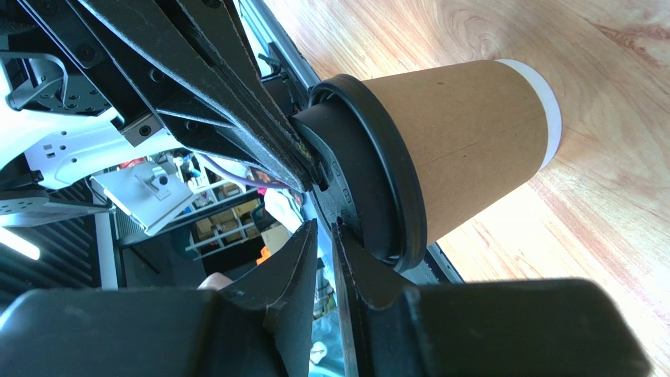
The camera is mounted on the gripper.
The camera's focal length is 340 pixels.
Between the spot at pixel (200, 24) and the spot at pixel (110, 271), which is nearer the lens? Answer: spot at pixel (200, 24)
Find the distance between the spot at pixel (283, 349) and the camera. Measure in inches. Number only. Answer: 2.4
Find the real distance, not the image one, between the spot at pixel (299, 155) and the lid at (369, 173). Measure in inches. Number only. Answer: 1.4
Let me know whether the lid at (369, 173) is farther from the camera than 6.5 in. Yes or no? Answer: no
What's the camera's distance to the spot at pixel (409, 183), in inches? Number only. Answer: 4.3
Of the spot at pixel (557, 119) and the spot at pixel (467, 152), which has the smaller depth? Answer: spot at pixel (467, 152)
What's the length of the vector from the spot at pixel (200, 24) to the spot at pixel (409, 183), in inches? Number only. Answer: 3.7
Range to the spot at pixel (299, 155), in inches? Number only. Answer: 5.3
